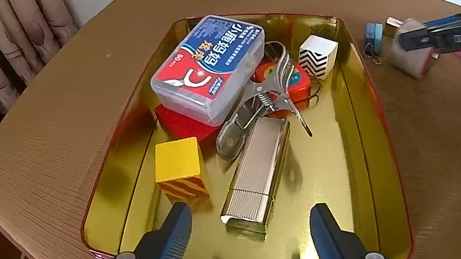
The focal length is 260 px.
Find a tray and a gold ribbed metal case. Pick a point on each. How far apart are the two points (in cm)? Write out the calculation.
Tray: pixel (345, 168), depth ≈ 19.8 cm
Gold ribbed metal case: pixel (250, 197), depth ≈ 16.2 cm
Offset in the image plane ≈ 7.7 cm
Depth offset = 19.8 - 16.2 = 3.6 cm
Distance = √(offset in the image plane² + depth offset²) = √(7.7² + 3.6²) = 8.5 cm
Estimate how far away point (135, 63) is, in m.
0.312
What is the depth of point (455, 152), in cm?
19.4
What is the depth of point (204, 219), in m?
0.184
